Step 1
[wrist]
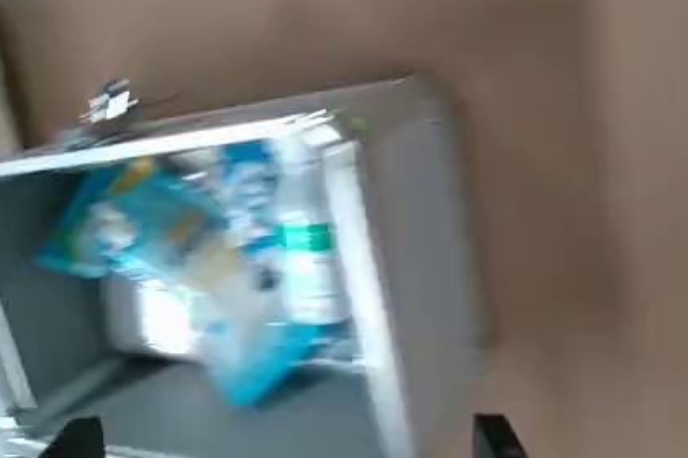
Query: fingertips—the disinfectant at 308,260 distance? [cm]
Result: About 15.0 cm from the disinfectant at 308,260.
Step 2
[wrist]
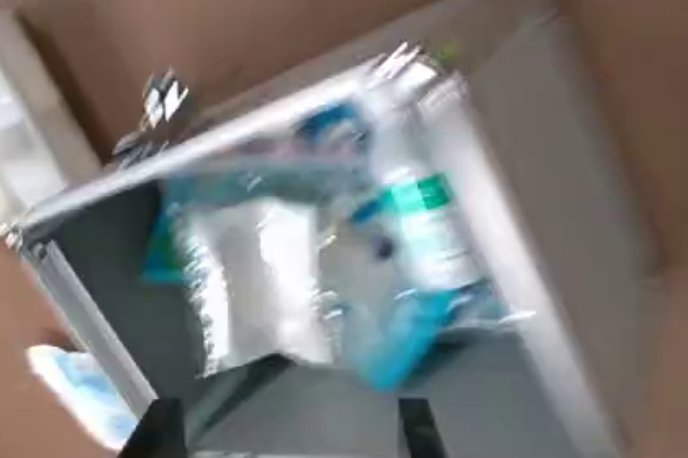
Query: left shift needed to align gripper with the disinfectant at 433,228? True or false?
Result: False
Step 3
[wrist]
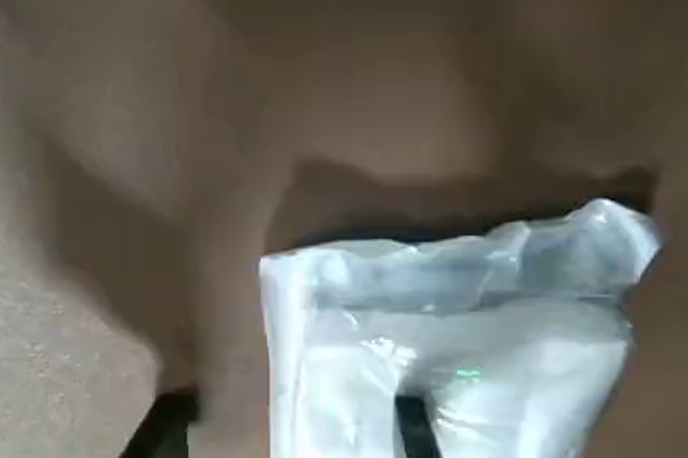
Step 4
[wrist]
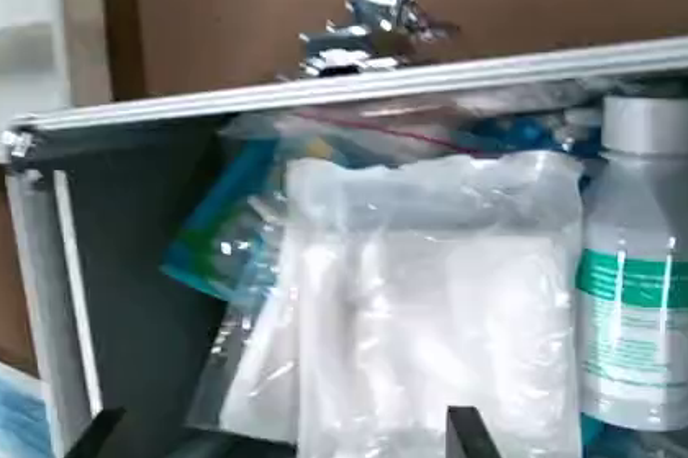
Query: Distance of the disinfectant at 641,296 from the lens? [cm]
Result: Looks like 18.2 cm.
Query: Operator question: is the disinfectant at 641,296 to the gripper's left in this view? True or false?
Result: False
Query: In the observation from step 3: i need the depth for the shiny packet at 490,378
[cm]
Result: That's 14.4 cm.
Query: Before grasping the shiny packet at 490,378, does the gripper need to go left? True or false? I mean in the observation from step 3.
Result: False
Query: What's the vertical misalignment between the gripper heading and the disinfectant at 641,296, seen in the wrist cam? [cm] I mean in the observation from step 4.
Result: 2.3 cm up.
